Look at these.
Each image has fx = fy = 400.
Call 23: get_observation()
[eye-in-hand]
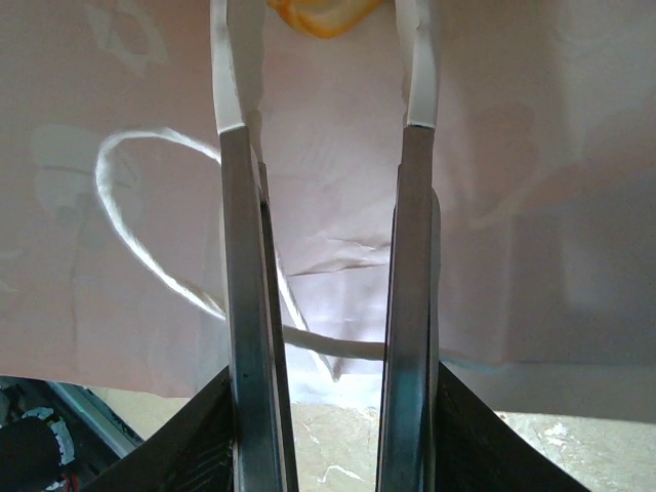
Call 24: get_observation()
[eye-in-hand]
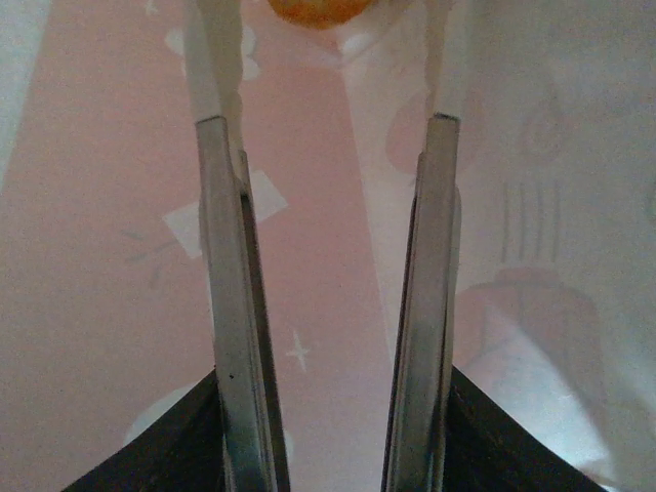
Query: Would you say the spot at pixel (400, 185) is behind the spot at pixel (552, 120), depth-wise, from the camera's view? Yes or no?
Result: Yes.
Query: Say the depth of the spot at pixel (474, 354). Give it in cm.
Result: Approx. 16.6cm.
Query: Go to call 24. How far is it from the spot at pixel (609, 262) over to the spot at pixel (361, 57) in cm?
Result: Approx. 14.5cm.
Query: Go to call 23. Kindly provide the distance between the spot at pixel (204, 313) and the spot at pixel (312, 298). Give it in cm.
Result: Approx. 8.7cm.
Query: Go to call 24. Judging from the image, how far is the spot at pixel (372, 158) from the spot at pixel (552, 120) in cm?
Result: Approx. 8.7cm.
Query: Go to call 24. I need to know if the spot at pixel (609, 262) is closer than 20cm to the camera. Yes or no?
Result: Yes.
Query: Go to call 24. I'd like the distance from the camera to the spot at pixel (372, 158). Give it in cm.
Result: Approx. 20.1cm.
